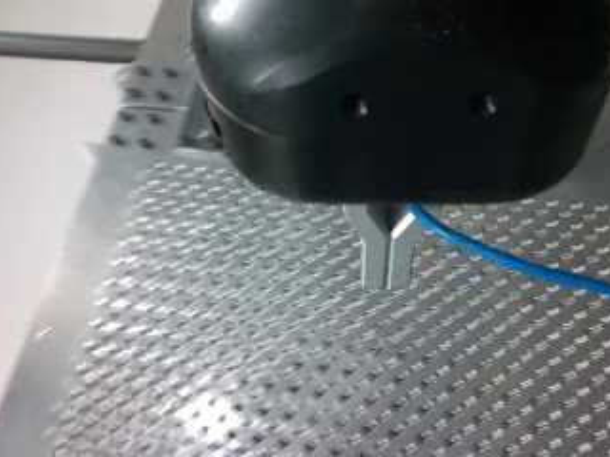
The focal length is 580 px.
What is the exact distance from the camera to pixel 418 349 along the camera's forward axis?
442 mm

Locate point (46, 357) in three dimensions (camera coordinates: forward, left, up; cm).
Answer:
(48.7, 21.0, -10.5)

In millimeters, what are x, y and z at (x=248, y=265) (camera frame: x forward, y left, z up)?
(501, 48, -32)

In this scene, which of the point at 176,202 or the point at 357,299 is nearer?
the point at 357,299

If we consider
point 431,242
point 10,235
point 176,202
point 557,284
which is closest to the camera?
point 557,284

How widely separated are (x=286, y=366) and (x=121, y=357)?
0.446 feet

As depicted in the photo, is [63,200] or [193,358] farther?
[63,200]

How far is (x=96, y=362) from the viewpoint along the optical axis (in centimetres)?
47.7

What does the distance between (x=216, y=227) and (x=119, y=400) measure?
163mm

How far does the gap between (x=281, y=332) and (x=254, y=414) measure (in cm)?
6.6

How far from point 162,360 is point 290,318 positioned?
106 mm

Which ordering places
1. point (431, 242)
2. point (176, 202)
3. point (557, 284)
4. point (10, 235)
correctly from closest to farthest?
point (557, 284) < point (431, 242) < point (176, 202) < point (10, 235)

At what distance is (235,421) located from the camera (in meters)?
0.44

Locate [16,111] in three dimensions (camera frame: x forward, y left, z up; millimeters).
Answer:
(665, 316, 128)

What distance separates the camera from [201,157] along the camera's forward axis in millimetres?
564

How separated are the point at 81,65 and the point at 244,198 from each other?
0.30m

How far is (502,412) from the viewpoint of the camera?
41.0cm

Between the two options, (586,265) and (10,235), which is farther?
(10,235)

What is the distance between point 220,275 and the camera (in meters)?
0.50

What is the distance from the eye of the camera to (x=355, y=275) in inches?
18.89

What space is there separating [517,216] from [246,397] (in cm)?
26.9

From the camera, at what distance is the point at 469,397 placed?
0.42 meters

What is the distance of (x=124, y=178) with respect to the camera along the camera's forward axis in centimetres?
56.5
